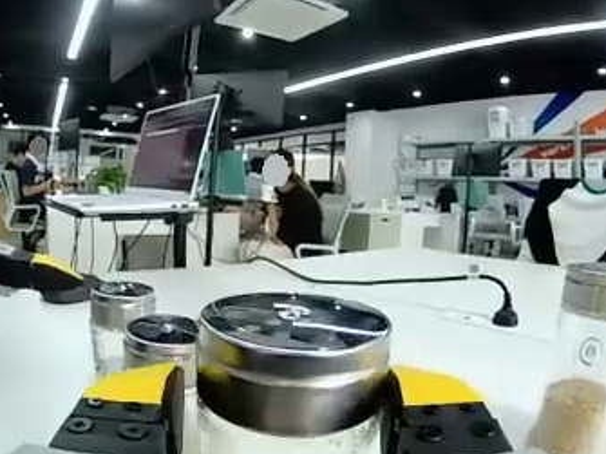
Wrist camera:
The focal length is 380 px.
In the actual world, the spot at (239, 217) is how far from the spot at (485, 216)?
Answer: 3.19 meters.
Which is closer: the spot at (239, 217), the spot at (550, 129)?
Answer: The spot at (239, 217).
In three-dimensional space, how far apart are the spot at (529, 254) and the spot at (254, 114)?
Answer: 1.54 meters.
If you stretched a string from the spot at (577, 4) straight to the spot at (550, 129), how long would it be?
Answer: 1.95 meters.
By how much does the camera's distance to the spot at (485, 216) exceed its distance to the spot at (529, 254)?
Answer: 3.20 meters.
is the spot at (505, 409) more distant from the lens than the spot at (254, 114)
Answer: Nope.
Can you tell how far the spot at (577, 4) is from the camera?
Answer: 2.63 meters.
